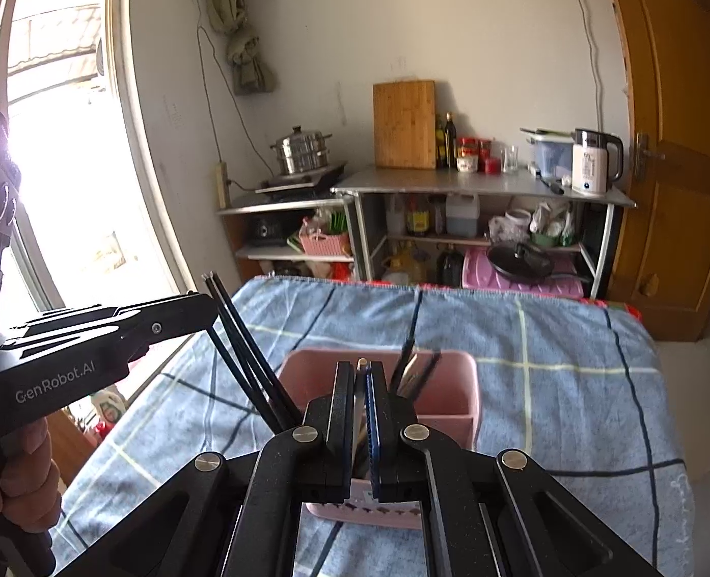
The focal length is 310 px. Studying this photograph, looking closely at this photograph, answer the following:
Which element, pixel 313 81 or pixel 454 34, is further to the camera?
pixel 313 81

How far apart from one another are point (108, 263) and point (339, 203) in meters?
3.643

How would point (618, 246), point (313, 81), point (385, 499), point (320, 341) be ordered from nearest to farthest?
point (385, 499) < point (320, 341) < point (618, 246) < point (313, 81)

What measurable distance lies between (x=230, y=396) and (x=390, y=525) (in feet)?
0.898

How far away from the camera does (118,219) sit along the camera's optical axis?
2.893 m

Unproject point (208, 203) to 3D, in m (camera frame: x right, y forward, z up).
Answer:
(-0.722, 1.386, 0.419)

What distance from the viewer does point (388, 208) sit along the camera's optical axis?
149.5cm

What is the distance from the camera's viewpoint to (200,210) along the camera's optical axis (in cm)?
135.4

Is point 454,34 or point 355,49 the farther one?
point 355,49

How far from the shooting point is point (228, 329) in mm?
191

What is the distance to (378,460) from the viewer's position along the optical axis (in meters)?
0.071

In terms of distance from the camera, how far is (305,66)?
1366mm

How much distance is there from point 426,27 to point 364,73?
40.3 cm

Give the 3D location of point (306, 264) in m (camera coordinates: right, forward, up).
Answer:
(-0.269, 1.742, 0.133)

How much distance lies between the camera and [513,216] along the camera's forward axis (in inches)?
52.01

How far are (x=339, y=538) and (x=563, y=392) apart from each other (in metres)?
0.300

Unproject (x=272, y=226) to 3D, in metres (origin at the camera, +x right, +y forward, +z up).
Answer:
(-0.421, 1.539, 0.318)

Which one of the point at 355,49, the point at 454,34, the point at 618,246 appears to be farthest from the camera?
the point at 355,49

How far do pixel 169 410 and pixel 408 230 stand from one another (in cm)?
136.0

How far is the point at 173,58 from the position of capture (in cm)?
97.6

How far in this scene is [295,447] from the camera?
0.072m

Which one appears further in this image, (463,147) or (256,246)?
(256,246)

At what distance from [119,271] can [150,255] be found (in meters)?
2.537
